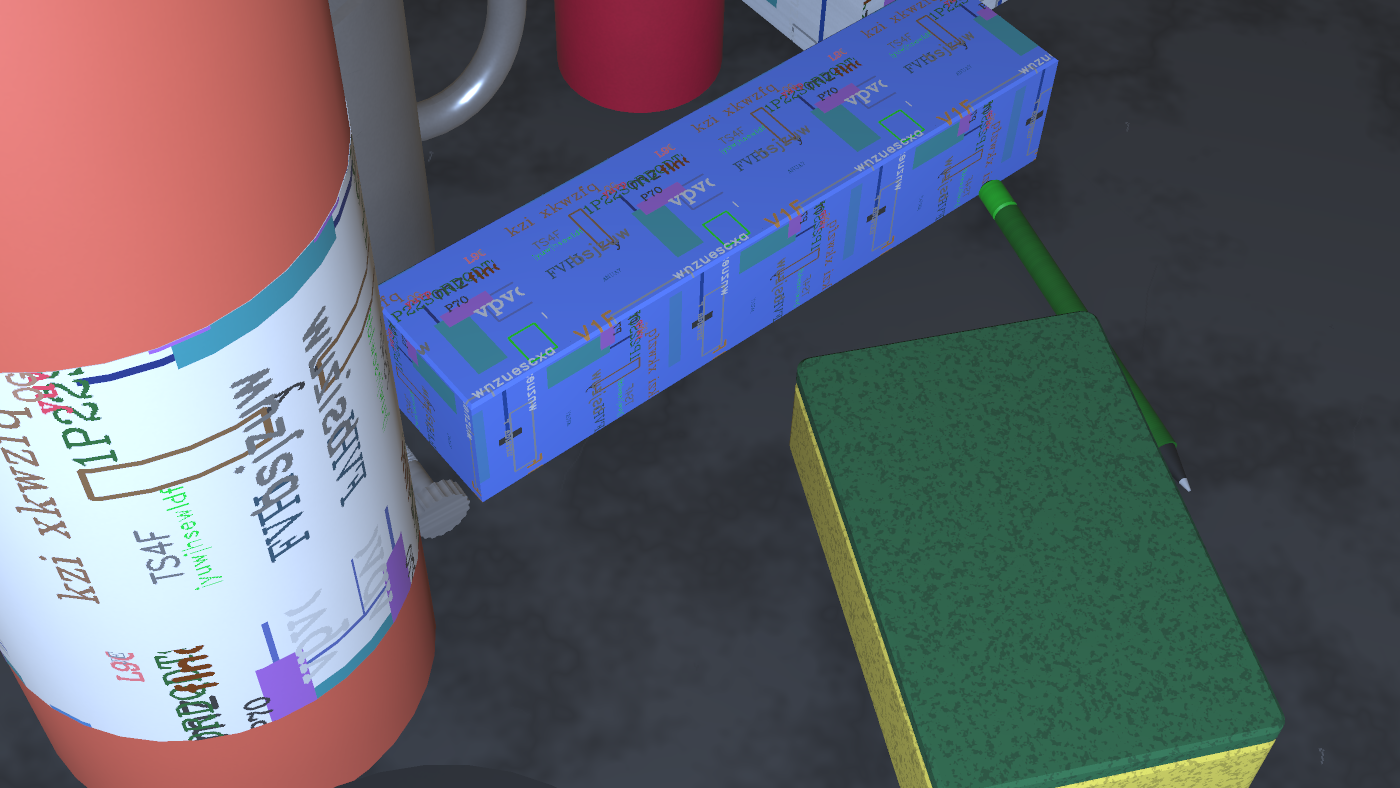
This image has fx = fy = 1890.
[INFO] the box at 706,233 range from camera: 45.0 centimetres
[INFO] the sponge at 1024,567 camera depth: 40.2 centimetres
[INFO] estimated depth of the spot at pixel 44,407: 28.0 centimetres
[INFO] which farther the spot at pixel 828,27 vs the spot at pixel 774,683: The spot at pixel 828,27
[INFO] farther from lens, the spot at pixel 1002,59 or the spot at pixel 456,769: The spot at pixel 1002,59
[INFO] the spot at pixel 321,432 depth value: 31.8 centimetres
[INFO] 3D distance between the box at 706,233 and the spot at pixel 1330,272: 17.1 centimetres
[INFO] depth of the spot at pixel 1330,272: 49.8 centimetres
